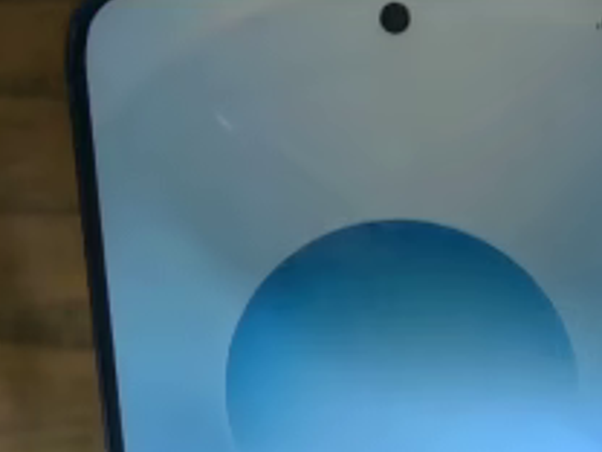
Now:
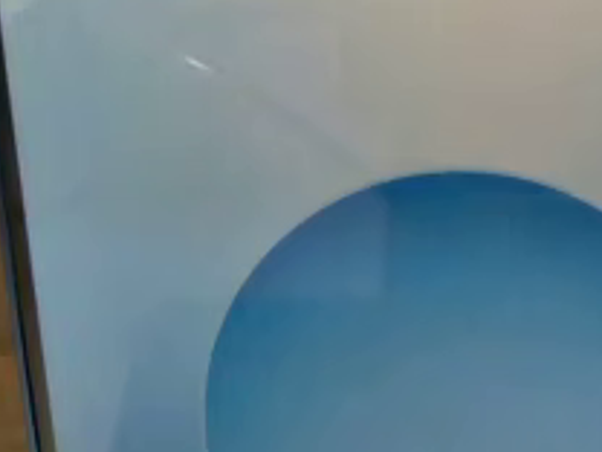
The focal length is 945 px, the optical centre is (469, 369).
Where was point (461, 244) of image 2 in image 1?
[417, 266]
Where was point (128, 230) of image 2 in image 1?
[193, 262]
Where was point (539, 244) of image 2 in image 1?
[469, 265]
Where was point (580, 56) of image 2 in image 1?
[491, 142]
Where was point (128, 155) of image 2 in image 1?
[194, 212]
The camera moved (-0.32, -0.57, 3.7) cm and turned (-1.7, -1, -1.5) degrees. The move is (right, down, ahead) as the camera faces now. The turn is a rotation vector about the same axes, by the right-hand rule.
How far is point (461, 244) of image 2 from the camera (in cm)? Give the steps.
Same point in image 1: (417, 266)
Lens distortion: small
Corrected for the turn = (417, 266) rotated by (1.7, 1, 1.5) degrees = (436, 237)
Disparity in x = 436 - 461 = -25 px
Pixels from centre = 436 - 469 = -33 px
Depth = (focal length · move right - pixels from centre · move ahead) / disparity = (945 · (-0.32) - (-33) · 3.7) / (-25) = (-302.4 - (-122.1)) / (-25) = -180.3 / (-25) = 7.2 cm
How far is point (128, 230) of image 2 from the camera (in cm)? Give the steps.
Same point in image 1: (193, 262)
Lens distortion: small
Corrected for the turn = (193, 262) rotated by (1.7, 1, 1.5) degrees = (213, 227)
Disparity in x = 213 - 128 = 85 px
Pixels from centre = 213 - 469 = -256 px
Depth = (focal length · move right - pixels from centre · move ahead) / disparity = (945 · (-0.32) - (-256) · 3.7) / 85 = (-302.4 - (-947.2)) / 85 = 644.8 / 85 = 7.6 cm
